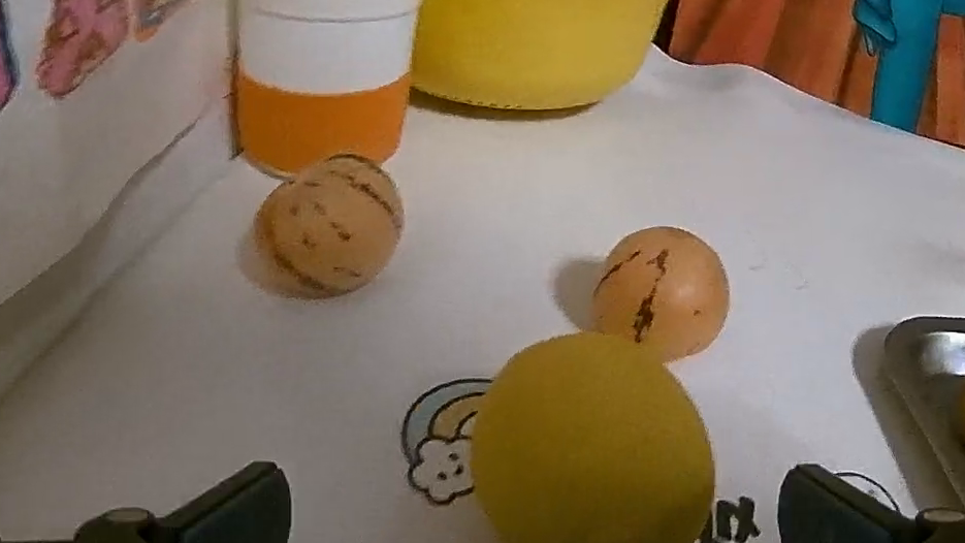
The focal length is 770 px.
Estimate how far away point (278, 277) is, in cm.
26.2
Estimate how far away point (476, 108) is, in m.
0.418
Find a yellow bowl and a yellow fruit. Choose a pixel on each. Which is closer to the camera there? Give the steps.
Yellow bowl: at (513, 27), depth ≈ 35.4 cm
Yellow fruit: at (592, 470), depth ≈ 15.5 cm
Comparison: 15.5 < 35.4
Answer: yellow fruit
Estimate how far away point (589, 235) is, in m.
0.323
